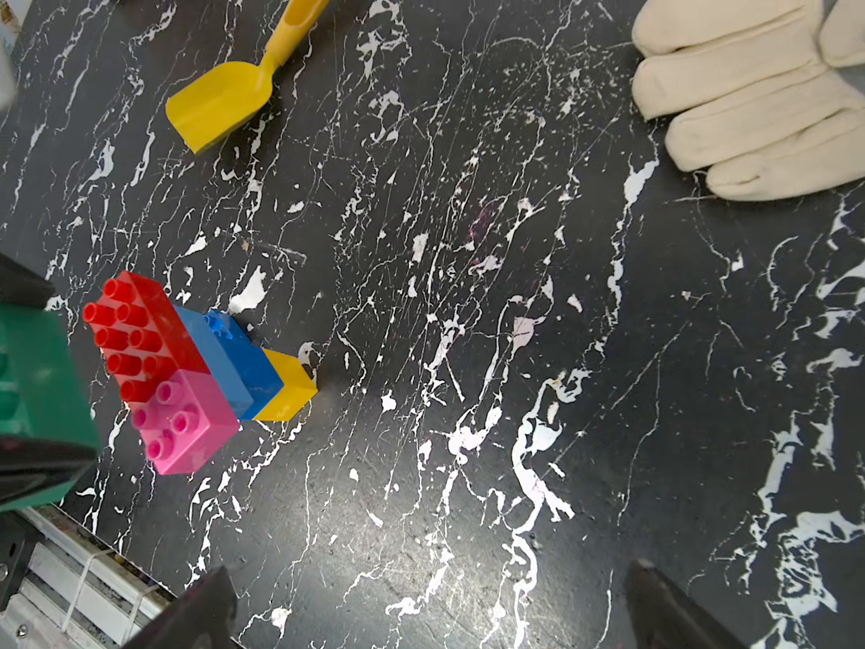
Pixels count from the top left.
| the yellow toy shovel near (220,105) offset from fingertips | 18.3 cm left; 11.6 cm up; 32.4 cm forward |
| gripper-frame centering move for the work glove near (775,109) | 18.3 cm right; 10.5 cm up |
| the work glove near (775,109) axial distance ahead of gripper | 18.9 cm |
